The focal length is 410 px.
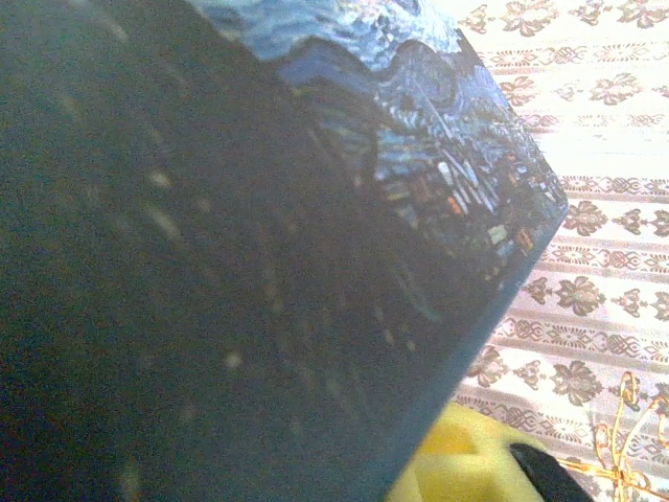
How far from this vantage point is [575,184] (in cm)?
73.2

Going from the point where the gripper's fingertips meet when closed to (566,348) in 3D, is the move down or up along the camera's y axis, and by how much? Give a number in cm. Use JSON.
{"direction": "down", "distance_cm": 11.9}

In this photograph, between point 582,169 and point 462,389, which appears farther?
point 582,169

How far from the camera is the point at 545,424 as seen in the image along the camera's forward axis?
60.9cm

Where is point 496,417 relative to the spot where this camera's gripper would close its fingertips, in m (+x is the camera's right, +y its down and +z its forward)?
(0.246, 0.226, 0.540)

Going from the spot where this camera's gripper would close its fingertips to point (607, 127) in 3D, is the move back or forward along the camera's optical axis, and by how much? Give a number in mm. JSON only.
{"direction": "forward", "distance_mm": 585}

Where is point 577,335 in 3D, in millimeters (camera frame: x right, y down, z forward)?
(380, 133, 641)

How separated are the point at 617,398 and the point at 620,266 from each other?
0.211 meters

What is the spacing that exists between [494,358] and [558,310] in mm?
131

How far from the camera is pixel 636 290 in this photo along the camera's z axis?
25.11 inches

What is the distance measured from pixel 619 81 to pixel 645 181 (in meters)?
0.205

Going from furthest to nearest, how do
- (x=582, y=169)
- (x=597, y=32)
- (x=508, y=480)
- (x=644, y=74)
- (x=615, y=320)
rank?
(x=582, y=169) > (x=615, y=320) > (x=644, y=74) > (x=597, y=32) > (x=508, y=480)

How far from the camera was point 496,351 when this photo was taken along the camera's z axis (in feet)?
2.202

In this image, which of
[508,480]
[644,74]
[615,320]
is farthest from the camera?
[615,320]

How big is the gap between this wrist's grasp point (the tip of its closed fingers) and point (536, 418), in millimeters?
641

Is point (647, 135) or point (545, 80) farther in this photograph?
point (647, 135)

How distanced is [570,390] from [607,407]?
0.051 m

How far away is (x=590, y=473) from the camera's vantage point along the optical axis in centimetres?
55.7

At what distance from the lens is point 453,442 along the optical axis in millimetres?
73

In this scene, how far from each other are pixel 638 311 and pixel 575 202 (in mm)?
208

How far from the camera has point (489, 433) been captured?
6.8cm

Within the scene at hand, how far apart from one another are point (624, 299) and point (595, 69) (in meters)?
0.353

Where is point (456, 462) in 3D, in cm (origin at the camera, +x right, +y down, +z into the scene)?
(1.8, 3.2, 6.1)

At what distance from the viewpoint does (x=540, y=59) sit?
1.918ft

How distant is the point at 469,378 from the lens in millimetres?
668

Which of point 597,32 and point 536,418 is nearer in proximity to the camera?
point 597,32

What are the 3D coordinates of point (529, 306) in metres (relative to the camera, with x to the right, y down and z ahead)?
(0.322, 0.093, 0.681)
